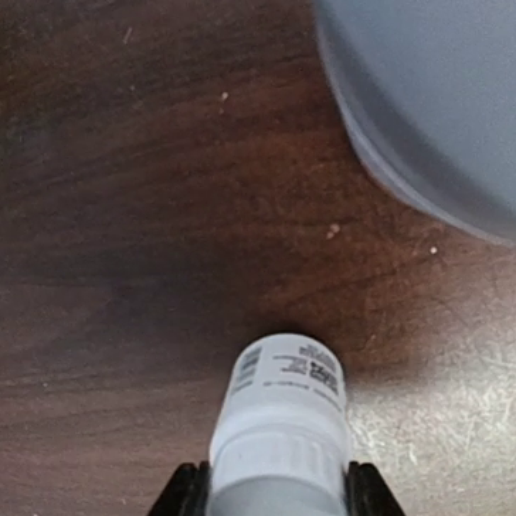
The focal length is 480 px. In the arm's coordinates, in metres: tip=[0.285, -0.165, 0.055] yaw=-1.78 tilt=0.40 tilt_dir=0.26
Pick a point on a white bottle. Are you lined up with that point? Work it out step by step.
White bottle: pixel (281, 435)
Where the gripper would land: (275, 488)
Offset right in the picture ≈ 0.002 m
Offset up in the picture ≈ 0.015 m
Picture right, in the arm's axes = (cos(yaw), sin(yaw)) = (cos(-1.78), sin(-1.78)) = (-0.208, -0.978)
Picture up, in the arm's axes = (-sin(yaw), cos(yaw)) = (0.978, -0.208)
Move = offset right × picture right + offset up × picture up = 0.002 × (-0.208, -0.978) + 0.015 × (0.978, -0.208) = (0.014, -0.005) m
Target = tip + move = (0.285, -0.165) + (0.014, -0.005) = (0.299, -0.170) m
Length of the move = √(0.014² + (-0.005)²) = 0.015 m
Lined up (within 0.02 m)? 0.015 < 0.02, so yes
